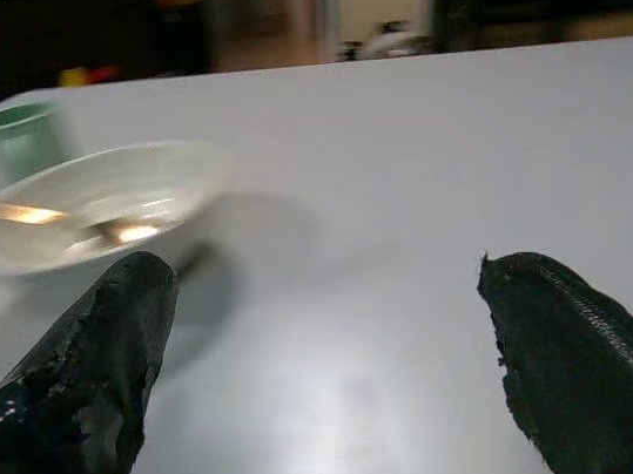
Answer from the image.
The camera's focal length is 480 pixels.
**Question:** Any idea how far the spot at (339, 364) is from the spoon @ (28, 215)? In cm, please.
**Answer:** Approximately 21.2cm.

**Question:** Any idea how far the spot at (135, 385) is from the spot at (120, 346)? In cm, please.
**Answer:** Approximately 0.9cm.

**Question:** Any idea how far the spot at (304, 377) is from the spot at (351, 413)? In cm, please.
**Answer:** Approximately 3.1cm.

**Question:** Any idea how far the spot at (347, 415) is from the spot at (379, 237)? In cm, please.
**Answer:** Approximately 13.9cm.

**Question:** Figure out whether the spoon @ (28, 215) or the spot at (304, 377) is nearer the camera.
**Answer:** The spot at (304, 377).

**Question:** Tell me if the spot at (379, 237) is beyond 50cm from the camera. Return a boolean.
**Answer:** False

